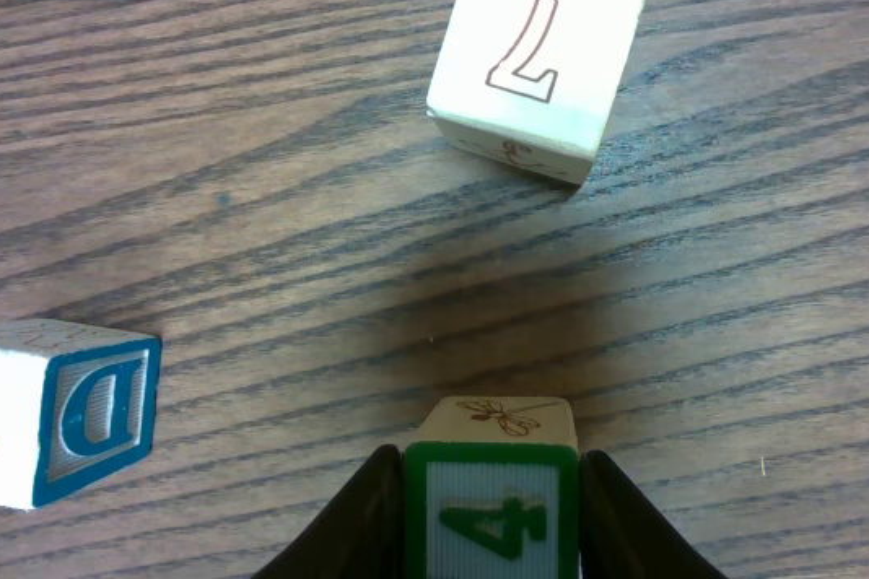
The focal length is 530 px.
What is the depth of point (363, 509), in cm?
7.0
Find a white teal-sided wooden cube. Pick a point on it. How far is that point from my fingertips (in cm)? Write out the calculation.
Where the fingertips would meet: at (504, 478), depth ≈ 9.5 cm
White teal-sided wooden cube: at (75, 373), depth ≈ 10.1 cm
Forward = object depth − fingertip depth = 10.1 − 9.5 = 0.6 cm
Right of the fingertips ≈ -8.3 cm
Down from the fingertips ≈ -1.8 cm
Distance = √(forward² + right² + down²) = √(0.6² + (-8.3)² + (-1.8)²) = 8.5 cm
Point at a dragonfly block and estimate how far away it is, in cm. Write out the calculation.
Location: (490, 462)
Edges: (407, 487), (576, 487)
Size in pixels = 576 − 407 = 169 px
True size ≈ 2.6 cm
Depth = focal length × true size / size in pixels = 530 × 2.6 / 169 = 8.2 cm
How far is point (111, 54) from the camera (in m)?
0.123
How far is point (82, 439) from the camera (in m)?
0.105
